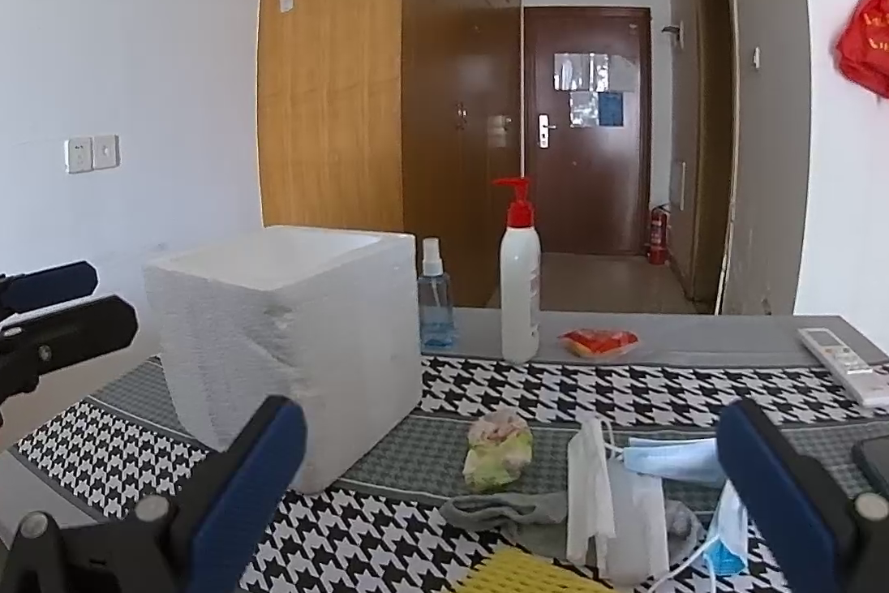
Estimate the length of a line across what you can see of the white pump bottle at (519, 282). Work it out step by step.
True size ≈ 19.8 cm
Edge pixels: (515, 177), (523, 362)
Size in the image = sqrt((523 - 515)^2 + (362 - 177)^2) = 185 px
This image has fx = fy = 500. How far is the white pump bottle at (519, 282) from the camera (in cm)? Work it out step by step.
Distance = focal length * true size / size in the image = 500 * 19.8 / 185 = 53.5 cm
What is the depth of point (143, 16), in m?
0.989
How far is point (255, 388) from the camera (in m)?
0.297
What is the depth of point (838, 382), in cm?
44.4
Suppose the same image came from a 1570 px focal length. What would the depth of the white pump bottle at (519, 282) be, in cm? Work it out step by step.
Distance = focal length * true size / size in the image = 1570 * 19.8 / 185 = 168.0 cm
